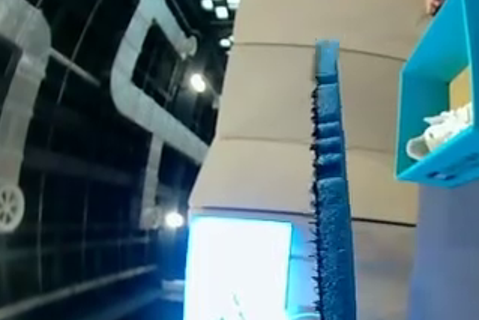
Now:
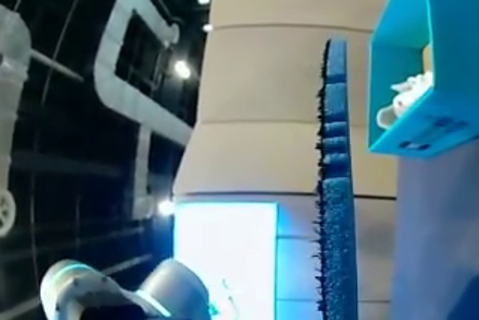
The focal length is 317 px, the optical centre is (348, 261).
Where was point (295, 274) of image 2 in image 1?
[306, 293]
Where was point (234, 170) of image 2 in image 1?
[250, 187]
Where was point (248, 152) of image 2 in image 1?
[264, 170]
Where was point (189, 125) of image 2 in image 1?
[203, 139]
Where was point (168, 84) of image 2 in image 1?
[183, 97]
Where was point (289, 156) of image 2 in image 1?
[304, 177]
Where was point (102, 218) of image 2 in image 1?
[109, 224]
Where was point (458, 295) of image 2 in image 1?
[477, 317]
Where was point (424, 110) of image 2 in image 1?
[458, 146]
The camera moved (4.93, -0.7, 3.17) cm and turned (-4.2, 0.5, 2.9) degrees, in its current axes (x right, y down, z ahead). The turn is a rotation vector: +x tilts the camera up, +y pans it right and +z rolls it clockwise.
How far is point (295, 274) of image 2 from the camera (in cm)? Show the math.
In image 1: (306, 293)
Lens distortion: small
With the camera's turn undone = (306, 293) rotated by (4.2, -0.5, -2.9) degrees = (304, 272)
Disparity in x = 304 − 295 = 9 px, too small to triangulate
Depth by eye ≈ 204.4 cm
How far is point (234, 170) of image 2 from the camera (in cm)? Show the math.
In image 1: (250, 187)
Lens distortion: too large to triangulate
Depth by eye ≈ 189.8 cm
